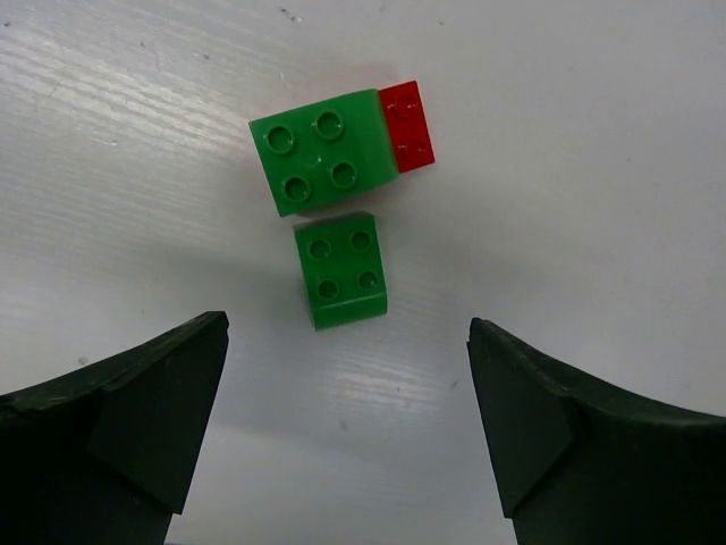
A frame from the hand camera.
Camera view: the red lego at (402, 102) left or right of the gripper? Right.
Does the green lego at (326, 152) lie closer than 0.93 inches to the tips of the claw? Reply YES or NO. NO.
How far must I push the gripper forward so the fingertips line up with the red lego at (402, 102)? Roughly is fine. Around 7 centimeters.
